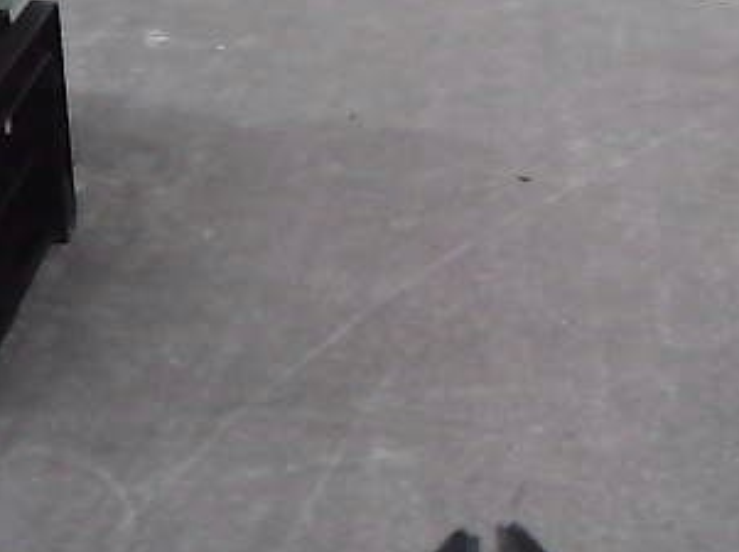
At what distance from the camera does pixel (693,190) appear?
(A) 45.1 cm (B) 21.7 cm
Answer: A
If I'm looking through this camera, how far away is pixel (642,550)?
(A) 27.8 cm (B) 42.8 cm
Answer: A
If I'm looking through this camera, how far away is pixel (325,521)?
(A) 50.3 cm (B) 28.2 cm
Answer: B
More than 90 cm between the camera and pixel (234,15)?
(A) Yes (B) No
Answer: B
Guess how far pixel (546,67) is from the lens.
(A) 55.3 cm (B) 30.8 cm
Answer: A
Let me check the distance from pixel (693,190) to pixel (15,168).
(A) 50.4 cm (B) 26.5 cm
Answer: B
